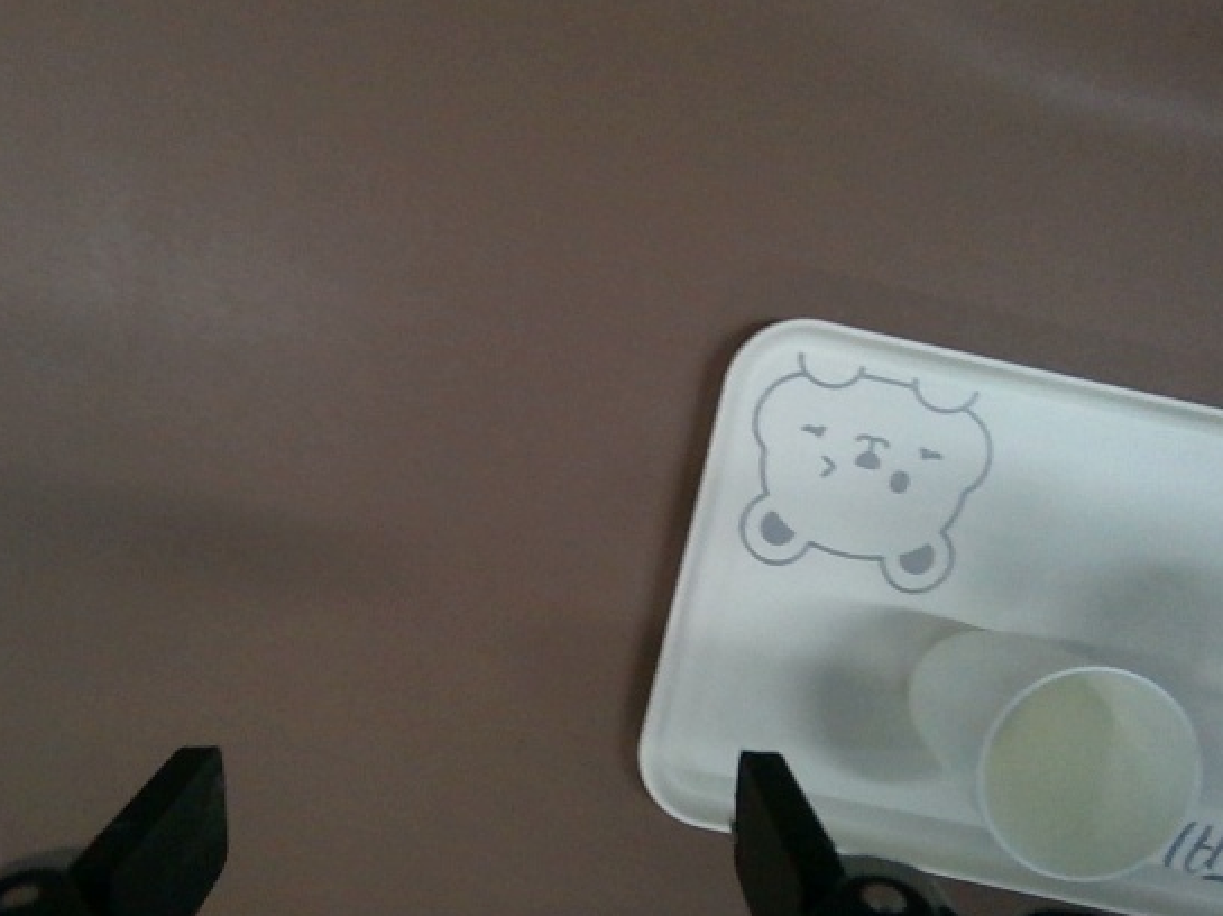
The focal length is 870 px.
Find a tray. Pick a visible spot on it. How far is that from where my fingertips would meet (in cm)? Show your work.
Where the fingertips would meet: at (479, 796), depth ≈ 16.4 cm
Tray: at (1062, 508), depth ≈ 37.1 cm
Ahead = object depth - fingertip depth = 37.1 - 16.4 = 20.7 cm
Right of the fingertips ≈ 23.7 cm
Down from the fingertips ≈ -4.5 cm
Total distance = sqrt(ahead^2 + right^2 + down^2) = sqrt(20.7^2 + 23.7^2 + (-4.5)^2) = 31.8 cm
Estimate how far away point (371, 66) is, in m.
0.361
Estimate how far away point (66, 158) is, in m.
0.365
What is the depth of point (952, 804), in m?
0.383
